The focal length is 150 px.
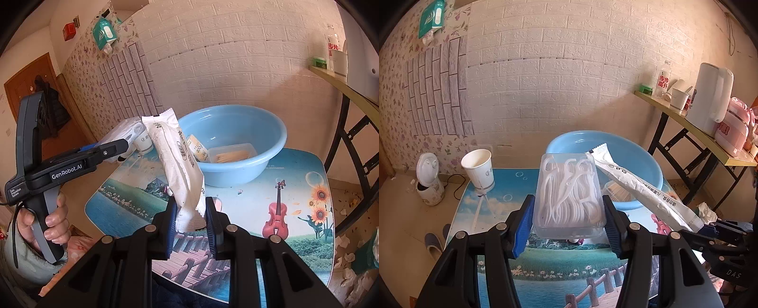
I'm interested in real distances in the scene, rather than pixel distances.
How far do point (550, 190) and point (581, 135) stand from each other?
290 millimetres

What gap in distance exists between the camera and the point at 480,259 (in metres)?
0.18

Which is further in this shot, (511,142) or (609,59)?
(511,142)

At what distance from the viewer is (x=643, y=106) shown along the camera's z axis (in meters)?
0.71

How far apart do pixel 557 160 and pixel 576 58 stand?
0.63m

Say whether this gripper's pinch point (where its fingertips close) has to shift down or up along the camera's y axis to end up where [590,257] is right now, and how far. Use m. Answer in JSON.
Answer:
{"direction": "down", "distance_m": 0.135}

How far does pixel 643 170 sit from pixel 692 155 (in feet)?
3.14

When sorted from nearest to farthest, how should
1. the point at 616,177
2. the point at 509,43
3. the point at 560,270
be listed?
the point at 616,177 < the point at 560,270 < the point at 509,43

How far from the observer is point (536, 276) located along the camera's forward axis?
17.6 centimetres

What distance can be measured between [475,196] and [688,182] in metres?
0.76

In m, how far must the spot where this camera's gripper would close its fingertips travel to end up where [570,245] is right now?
0.15

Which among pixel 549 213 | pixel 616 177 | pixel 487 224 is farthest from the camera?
pixel 487 224

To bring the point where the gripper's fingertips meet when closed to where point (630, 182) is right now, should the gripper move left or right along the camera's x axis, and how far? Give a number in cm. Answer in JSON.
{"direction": "right", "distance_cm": 6.4}

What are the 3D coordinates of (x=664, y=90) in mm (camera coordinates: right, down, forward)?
(484, -354, 551)

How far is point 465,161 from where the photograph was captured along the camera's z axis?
26.8cm

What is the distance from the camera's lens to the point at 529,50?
50.8 cm

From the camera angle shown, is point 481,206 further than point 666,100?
No

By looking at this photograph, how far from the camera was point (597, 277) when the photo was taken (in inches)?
7.10

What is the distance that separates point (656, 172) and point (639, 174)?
0.06 metres

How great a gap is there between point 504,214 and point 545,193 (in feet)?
0.69

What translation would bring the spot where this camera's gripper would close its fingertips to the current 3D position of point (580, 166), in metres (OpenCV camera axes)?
(0.012, -0.029, 0.005)

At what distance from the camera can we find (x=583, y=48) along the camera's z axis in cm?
52.0

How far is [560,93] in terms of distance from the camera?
653 millimetres

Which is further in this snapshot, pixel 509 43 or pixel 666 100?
pixel 666 100

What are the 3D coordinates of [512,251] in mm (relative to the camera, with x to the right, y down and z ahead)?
(-29, 48, 62)

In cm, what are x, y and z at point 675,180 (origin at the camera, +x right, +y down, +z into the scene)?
(107.0, 20.1, 115.7)

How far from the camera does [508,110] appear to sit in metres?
0.68
